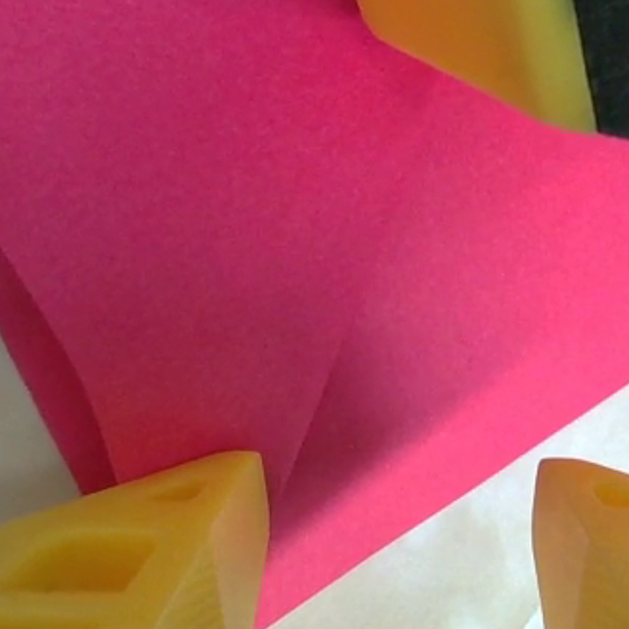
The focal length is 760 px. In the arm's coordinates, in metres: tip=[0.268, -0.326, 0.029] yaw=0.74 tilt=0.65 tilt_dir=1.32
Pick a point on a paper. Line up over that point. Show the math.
Paper: pixel (239, 228)
Going straight down, the gripper lands at: (345, 449)
Error right in the picture ~ -0.015 m
Error up in the picture ~ 0.033 m
Picture right, in the arm's axes = (cos(yaw), sin(yaw)) = (cos(0.74), sin(0.74)) = (0.738, 0.674)
Picture up, in the arm's axes = (-sin(yaw), cos(yaw)) = (-0.674, 0.738)
Move = error right * picture right + error up * picture up = -0.015 * (0.738, 0.674) + 0.033 * (-0.674, 0.738) = (-0.033, 0.014) m
Target = tip + move = (0.268, -0.326) + (-0.033, 0.014) = (0.235, -0.312) m
Length of the move = sqrt((-0.033)**2 + 0.014**2) = 0.036 m
Lined up before moving (within 0.02 m)? 0.036 >= 0.02, so no
